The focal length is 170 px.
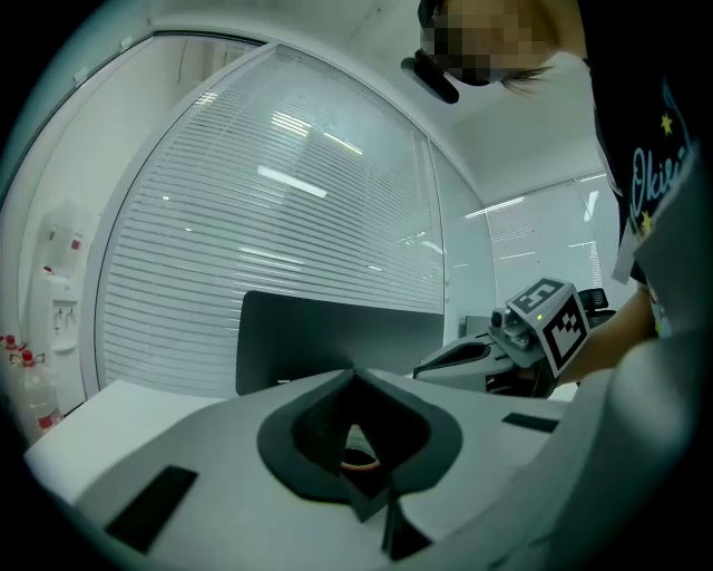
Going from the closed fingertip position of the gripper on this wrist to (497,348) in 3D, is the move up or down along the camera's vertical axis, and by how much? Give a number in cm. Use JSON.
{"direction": "down", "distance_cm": 2.2}

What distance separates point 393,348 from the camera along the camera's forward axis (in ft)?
1.722

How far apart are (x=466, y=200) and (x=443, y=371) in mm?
1685

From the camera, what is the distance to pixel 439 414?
46mm

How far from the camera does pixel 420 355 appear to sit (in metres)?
0.608

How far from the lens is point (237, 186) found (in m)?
0.347

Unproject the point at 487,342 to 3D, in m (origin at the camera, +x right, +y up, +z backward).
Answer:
(0.161, -0.075, -0.166)

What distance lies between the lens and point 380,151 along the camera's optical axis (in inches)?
26.95

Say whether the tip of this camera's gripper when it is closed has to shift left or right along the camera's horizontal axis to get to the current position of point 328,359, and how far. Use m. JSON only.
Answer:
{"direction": "left", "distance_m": 0.075}

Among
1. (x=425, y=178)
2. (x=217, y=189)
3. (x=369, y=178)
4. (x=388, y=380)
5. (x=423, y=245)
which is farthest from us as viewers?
(x=425, y=178)

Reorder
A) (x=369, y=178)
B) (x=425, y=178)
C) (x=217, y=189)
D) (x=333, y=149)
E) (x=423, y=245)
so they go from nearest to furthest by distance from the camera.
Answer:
1. (x=217, y=189)
2. (x=333, y=149)
3. (x=369, y=178)
4. (x=423, y=245)
5. (x=425, y=178)

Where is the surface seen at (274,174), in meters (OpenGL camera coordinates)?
(-0.227, 0.303, -0.404)

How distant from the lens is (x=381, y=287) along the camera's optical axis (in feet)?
1.912

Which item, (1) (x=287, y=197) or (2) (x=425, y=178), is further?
(2) (x=425, y=178)

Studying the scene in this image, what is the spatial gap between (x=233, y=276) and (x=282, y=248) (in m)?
0.137

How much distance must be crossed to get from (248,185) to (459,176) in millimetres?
1779

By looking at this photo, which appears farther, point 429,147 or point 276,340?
point 429,147

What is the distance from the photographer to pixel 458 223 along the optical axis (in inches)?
41.86

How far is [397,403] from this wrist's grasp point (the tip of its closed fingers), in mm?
51

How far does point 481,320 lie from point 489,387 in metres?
1.255

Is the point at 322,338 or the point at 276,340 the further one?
the point at 322,338

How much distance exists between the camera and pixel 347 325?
17.08 inches

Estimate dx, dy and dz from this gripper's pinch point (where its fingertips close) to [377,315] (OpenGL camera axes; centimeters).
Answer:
(5.9, -4.9, -38.5)

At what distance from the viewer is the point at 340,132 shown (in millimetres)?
560

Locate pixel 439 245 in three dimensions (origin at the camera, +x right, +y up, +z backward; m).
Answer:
(0.466, 0.193, -0.856)

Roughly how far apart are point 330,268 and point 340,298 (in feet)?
0.304

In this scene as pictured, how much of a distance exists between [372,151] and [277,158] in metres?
0.455
